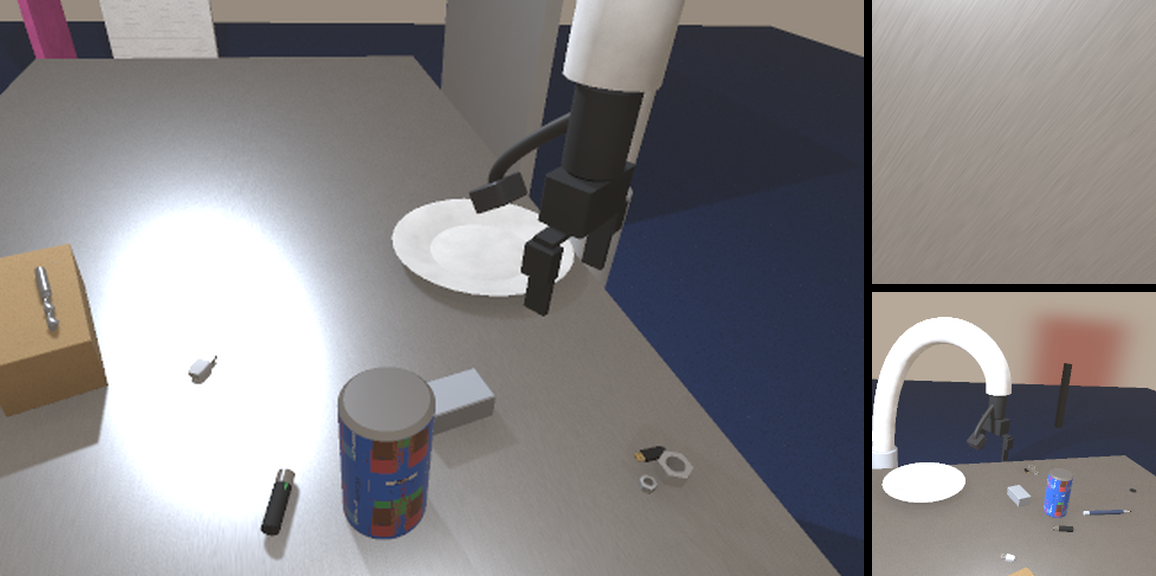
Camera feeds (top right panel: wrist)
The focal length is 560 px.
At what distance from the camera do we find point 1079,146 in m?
0.183

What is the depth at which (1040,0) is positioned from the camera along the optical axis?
0.155 m

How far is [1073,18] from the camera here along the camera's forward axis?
15.8 centimetres

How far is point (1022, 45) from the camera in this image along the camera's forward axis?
16.3 cm

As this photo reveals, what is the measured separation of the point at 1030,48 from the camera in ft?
0.537

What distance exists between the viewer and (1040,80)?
17.0 cm

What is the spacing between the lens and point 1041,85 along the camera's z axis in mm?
171

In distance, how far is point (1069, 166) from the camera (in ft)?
0.618

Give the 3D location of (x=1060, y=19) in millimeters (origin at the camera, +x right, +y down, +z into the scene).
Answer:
(13, -35, 158)

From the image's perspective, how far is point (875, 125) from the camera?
7.16 inches
